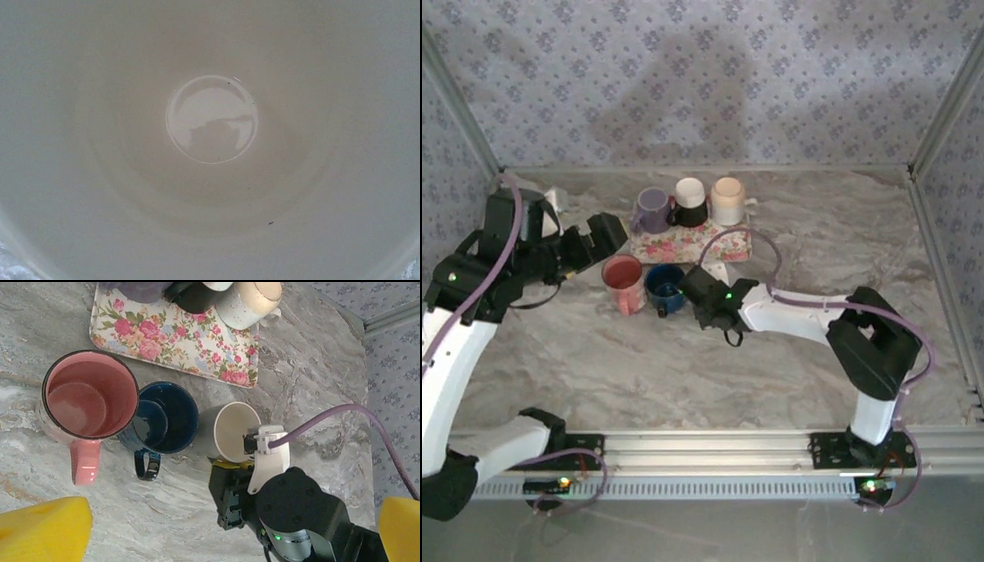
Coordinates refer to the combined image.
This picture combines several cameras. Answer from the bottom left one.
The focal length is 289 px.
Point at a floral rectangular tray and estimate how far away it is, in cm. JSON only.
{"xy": [150, 338], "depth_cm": 44.3}
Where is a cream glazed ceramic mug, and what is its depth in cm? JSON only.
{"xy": [236, 432], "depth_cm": 41.7}
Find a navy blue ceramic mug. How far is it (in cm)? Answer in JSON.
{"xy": [164, 422], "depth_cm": 43.1}
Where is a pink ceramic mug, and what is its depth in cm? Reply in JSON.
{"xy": [87, 398], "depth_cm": 36.8}
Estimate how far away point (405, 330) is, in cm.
84.5
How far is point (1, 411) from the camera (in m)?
0.322
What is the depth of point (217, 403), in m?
0.502
